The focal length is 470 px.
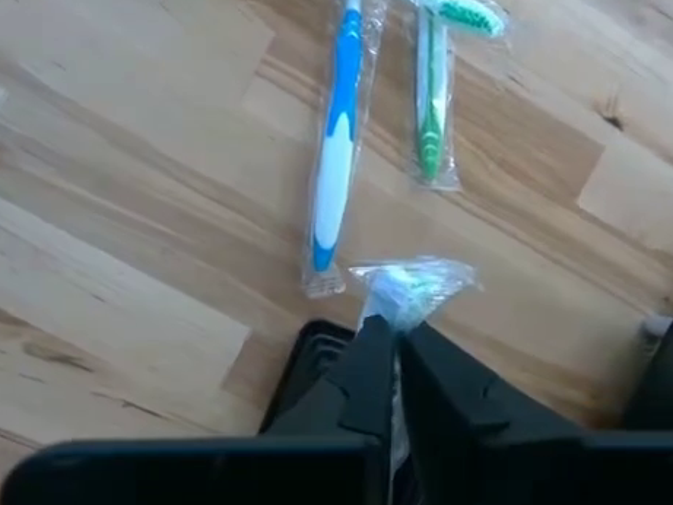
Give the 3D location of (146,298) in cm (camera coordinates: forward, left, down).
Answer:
(22.1, 8.7, 2.1)

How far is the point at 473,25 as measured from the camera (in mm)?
200

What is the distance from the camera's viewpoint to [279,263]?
0.226 m

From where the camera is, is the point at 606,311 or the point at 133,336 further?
the point at 606,311

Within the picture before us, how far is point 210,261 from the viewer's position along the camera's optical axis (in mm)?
223

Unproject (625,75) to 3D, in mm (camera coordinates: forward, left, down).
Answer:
(236, -150, -92)

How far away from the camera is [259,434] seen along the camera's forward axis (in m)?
0.228

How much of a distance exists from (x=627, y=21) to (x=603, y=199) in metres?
0.092

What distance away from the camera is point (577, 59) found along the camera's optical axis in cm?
23.3

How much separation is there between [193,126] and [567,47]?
18.8 centimetres

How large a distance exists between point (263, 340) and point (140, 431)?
0.071m

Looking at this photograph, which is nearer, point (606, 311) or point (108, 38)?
point (108, 38)

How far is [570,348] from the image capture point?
24.1 cm

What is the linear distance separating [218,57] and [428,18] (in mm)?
98

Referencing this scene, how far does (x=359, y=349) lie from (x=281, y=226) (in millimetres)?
147

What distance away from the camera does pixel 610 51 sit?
9.23 inches

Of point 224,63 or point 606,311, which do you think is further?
point 606,311

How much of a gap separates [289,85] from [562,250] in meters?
0.159

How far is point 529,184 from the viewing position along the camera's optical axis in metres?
0.234

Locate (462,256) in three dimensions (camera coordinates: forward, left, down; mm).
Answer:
(233, -63, 2)

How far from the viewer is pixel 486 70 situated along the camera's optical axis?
0.753 ft
